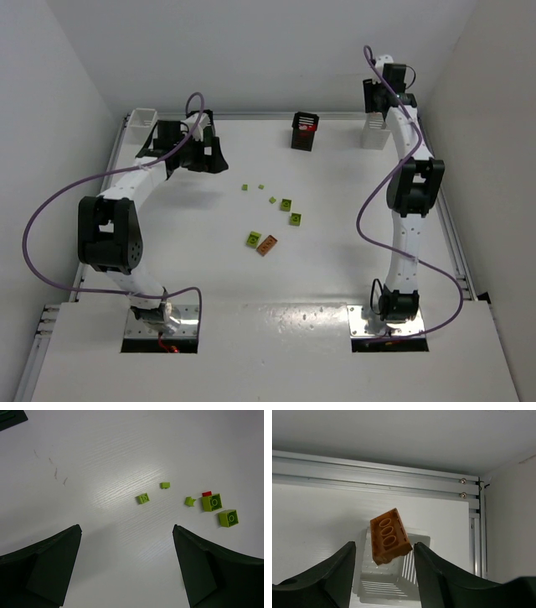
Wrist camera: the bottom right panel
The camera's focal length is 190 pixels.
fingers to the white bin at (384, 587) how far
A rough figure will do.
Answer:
5 inches
